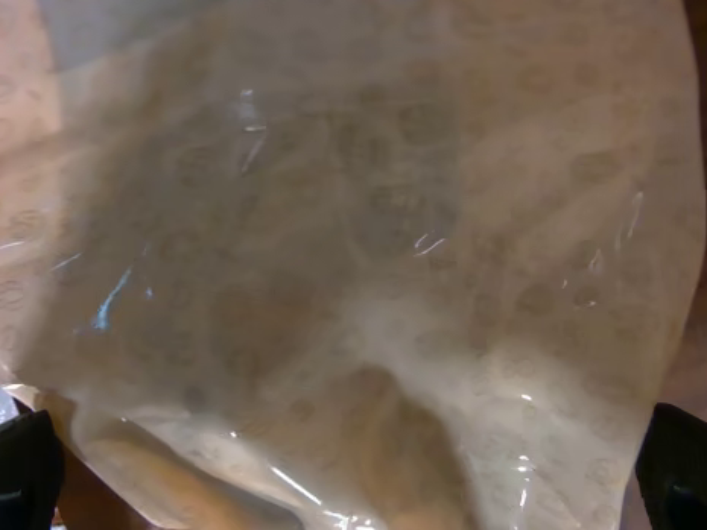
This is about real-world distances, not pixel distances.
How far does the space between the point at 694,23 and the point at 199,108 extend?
91 millimetres

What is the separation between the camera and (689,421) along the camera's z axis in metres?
0.080

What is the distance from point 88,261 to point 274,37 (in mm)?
53

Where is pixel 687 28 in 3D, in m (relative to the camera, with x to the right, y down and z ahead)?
(0.061, -0.043, 0.088)

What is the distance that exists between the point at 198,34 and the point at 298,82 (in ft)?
0.065

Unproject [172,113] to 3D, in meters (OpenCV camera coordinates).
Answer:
(-0.032, -0.027, 0.088)

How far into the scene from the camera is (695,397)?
0.112 meters

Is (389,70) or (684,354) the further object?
(684,354)

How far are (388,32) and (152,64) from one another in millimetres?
42

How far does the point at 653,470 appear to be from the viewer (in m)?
0.086

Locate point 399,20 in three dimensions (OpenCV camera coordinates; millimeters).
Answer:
(8, -41, 83)

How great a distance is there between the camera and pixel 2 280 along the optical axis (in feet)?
0.306

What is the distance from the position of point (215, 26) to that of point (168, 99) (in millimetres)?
15

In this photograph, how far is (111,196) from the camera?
9.0cm

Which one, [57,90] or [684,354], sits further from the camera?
[684,354]

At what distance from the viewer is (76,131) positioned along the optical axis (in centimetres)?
9.0

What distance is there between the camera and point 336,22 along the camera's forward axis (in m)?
0.083

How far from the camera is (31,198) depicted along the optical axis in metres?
0.092

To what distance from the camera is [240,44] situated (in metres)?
0.085
